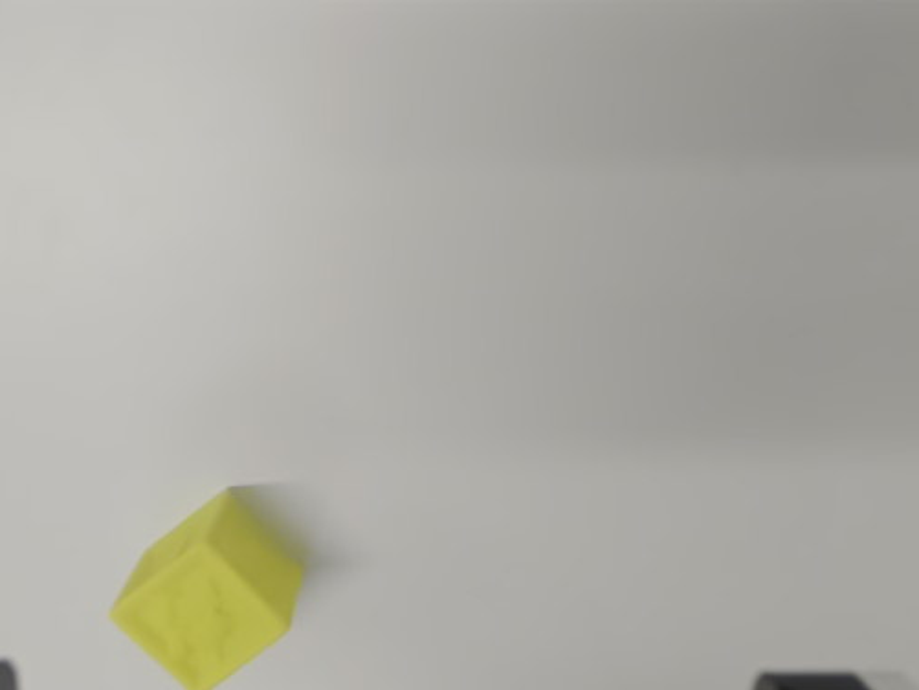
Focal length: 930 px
> Poking the small yellow plastic cube seen at (211,593) so it moves away from the image's vertical centre line: right or left side?
right
> If I drag the plain white matte worktop seen at (562,276) straight toward the small yellow plastic cube seen at (211,593), which way does it move in the image, right or left?
left
> Suppose the image is rotated 180 degrees. Which of the plain white matte worktop seen at (562,276) or the small yellow plastic cube seen at (211,593) would end up nearer the bottom edge?
the plain white matte worktop
